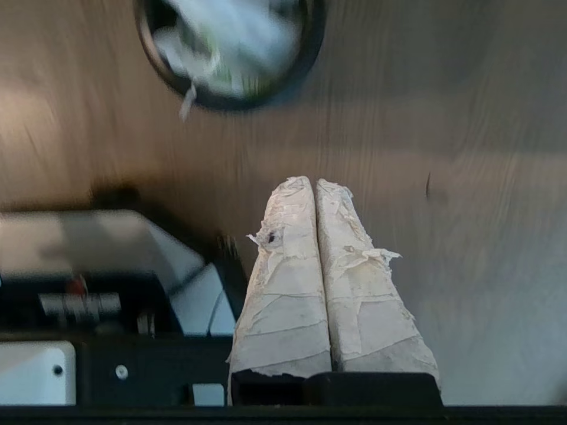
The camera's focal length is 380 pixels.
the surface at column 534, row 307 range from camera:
866 millimetres
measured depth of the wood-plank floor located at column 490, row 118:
776 millimetres
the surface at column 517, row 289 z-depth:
854 millimetres
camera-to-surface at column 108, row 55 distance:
741 millimetres
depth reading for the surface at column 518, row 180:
802 millimetres
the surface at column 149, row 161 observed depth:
792 millimetres
